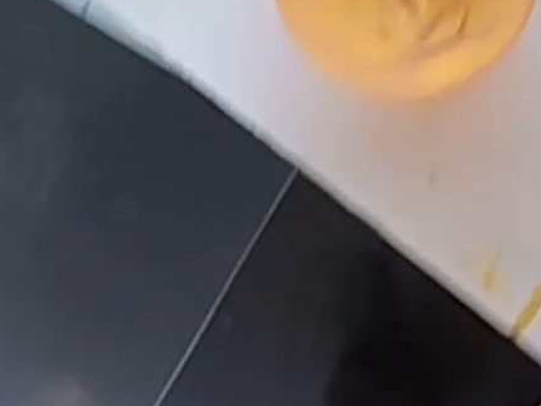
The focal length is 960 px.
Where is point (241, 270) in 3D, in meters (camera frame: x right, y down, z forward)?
(-0.038, 0.098, 1.398)

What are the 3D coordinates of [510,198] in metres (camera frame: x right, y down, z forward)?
(0.131, -0.002, 0.514)

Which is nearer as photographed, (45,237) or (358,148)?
(358,148)

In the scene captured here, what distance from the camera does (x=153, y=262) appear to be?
1644 millimetres

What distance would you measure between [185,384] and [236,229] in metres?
0.299

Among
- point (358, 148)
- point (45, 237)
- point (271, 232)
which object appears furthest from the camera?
point (45, 237)

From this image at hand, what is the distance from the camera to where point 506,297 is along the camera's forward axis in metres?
0.496

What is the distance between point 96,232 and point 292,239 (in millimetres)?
402

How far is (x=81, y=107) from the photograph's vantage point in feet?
5.003

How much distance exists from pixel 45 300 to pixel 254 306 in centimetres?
44.9

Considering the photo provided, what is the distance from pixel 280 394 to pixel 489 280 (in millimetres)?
936

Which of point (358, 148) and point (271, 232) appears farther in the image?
point (271, 232)

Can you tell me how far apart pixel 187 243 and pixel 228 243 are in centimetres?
6.8

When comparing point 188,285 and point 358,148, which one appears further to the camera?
point 188,285

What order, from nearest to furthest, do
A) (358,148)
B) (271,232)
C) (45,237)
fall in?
(358,148)
(271,232)
(45,237)

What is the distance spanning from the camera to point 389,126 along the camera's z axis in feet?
1.702

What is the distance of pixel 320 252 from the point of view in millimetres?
1368

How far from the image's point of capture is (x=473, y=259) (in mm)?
504

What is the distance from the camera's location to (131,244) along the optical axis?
1635mm

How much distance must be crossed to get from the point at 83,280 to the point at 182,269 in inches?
6.50

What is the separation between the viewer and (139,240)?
1631mm

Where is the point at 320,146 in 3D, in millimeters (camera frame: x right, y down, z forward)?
(28, -31, 526)

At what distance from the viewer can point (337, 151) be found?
524mm
